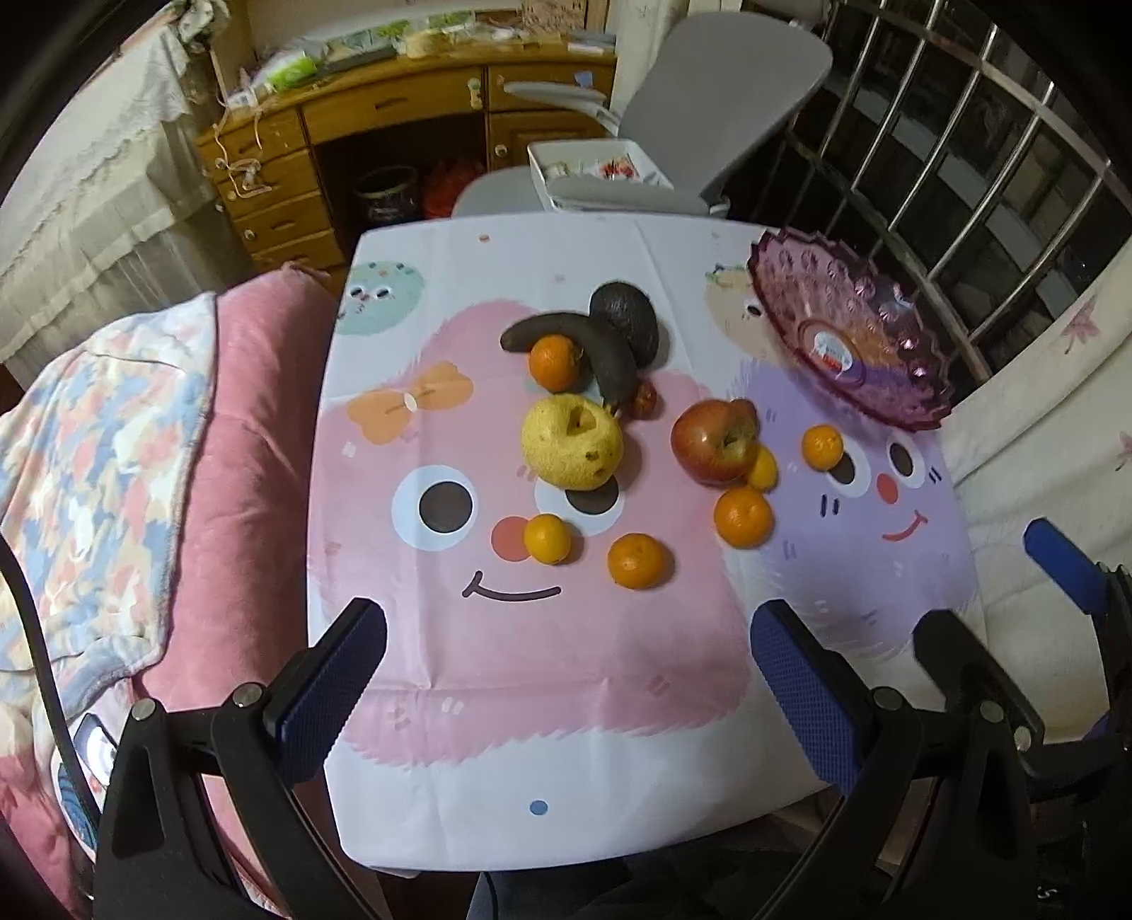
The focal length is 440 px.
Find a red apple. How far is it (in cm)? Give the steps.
Position in the image: (717, 432)
Edges: (714, 399), (714, 484)
Span in the image = 484 - 399 = 85 px
Real span ~ 6.3 cm
Depth = focal length * real span / span in the image = 440 * 6.3 / 85 = 32.6 cm
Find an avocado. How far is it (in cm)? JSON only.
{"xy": [622, 305], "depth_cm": 34.7}
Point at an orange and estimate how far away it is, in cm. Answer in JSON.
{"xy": [744, 519], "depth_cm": 29.9}
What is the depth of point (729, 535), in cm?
30.6
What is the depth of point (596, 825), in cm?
23.9
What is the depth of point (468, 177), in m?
1.138
